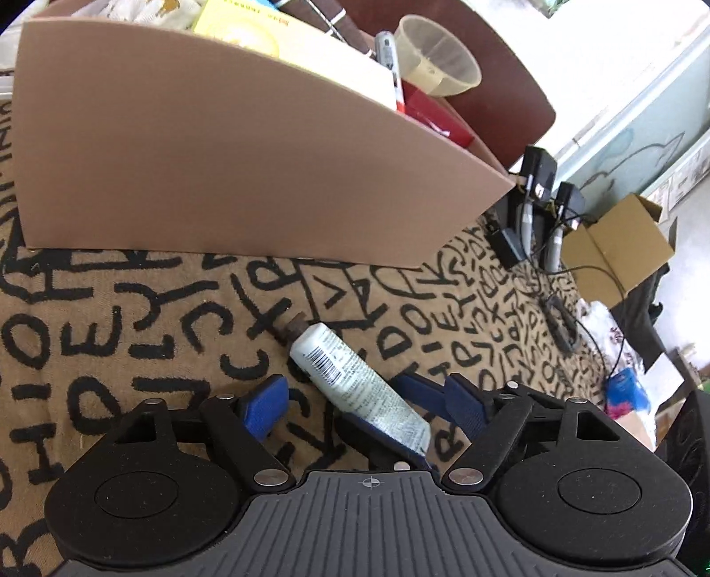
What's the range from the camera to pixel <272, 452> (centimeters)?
13.5

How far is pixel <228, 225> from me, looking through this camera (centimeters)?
16.0

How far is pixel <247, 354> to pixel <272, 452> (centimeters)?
5.0

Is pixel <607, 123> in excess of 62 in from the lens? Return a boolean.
false

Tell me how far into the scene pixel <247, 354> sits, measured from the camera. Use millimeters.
155

